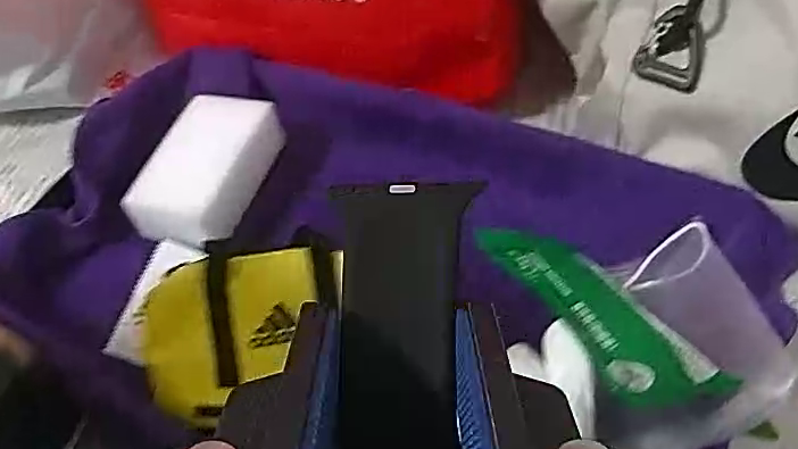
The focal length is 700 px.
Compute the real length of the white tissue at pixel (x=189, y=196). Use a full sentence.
A ruler laid along the white tissue at pixel (x=189, y=196) would read about 8.5 centimetres.
